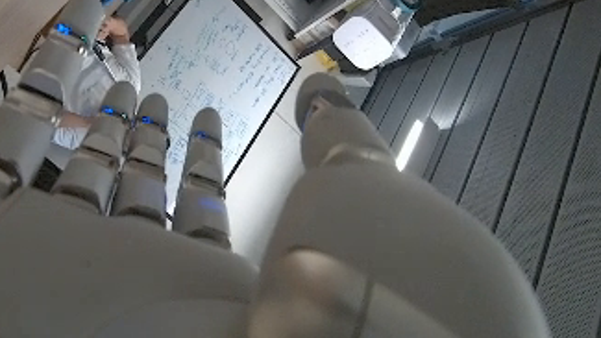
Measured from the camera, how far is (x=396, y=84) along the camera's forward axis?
9.661 feet

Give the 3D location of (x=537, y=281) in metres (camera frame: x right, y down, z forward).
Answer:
(0.743, 0.326, 1.565)

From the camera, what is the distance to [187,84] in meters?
1.987

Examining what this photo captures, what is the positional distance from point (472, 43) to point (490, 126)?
717mm

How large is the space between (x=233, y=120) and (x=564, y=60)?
1523mm

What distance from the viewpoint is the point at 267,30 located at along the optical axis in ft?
7.097

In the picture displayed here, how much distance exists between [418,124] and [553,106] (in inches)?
21.82

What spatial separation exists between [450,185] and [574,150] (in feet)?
1.566

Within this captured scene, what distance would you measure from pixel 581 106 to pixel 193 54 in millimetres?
1653

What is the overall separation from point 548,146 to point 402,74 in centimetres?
126.5

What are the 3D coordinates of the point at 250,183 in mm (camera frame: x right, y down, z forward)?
(-318, 78, 2491)

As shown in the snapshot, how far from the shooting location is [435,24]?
2755 mm

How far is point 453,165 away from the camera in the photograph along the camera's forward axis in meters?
2.143

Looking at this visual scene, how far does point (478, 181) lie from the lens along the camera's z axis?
198.7 centimetres

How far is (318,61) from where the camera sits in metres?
2.649

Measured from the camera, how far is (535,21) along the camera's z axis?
7.675ft

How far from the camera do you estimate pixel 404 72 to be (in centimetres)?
295.4

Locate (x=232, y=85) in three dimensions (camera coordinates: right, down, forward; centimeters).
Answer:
(-37.0, -40.9, 211.1)
